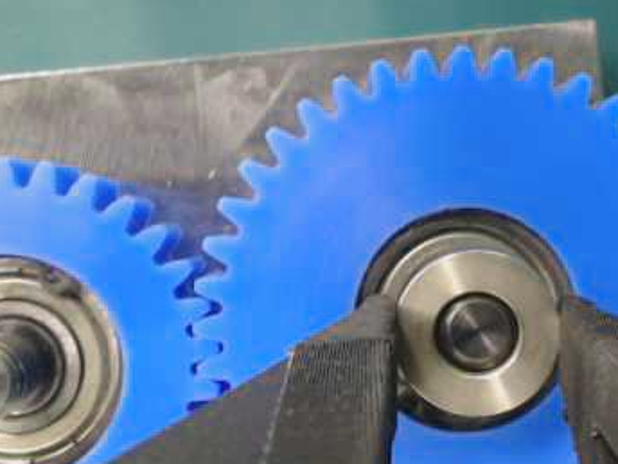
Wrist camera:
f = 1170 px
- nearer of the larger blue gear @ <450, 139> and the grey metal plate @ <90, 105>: The larger blue gear
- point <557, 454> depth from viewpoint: 7 inches
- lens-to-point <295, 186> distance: 7 inches
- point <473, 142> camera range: 7 inches
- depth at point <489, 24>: 9 inches
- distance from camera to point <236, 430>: 4 inches
